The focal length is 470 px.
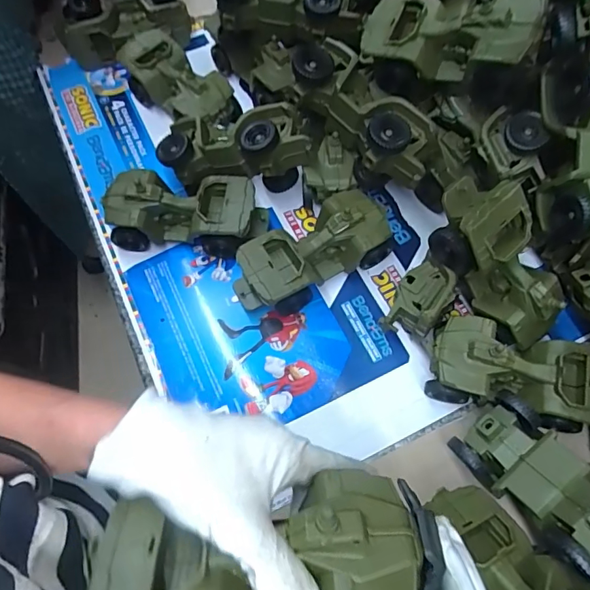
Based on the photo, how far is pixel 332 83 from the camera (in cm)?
51.4

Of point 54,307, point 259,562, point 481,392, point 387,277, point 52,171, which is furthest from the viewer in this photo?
point 54,307

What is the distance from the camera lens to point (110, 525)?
268 mm

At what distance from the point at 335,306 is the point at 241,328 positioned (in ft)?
0.374

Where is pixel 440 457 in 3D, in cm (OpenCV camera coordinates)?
(15.0, 16.8, 48.8)

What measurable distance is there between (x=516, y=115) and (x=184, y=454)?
0.455m

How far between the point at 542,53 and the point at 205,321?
0.439m

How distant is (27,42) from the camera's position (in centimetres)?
68.2

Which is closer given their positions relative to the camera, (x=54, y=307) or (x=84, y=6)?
(x=84, y=6)

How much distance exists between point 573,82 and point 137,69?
516mm

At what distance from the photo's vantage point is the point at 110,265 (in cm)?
58.6

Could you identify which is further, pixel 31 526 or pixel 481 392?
pixel 481 392

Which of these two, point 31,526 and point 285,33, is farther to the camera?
point 285,33

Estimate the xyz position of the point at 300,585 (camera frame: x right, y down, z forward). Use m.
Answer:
(0.003, 0.145, 0.235)

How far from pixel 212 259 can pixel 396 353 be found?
0.249 meters

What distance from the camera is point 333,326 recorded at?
553 mm

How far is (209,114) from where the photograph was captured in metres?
0.604

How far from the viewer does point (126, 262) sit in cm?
58.6

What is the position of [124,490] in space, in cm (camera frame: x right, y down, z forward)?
(-9.4, 10.8, 26.1)

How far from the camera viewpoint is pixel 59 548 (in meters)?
0.270

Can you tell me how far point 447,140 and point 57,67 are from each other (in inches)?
22.87

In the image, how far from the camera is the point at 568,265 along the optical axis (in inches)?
19.96

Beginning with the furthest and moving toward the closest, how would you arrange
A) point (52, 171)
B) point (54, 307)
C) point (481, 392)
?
point (54, 307) > point (52, 171) > point (481, 392)
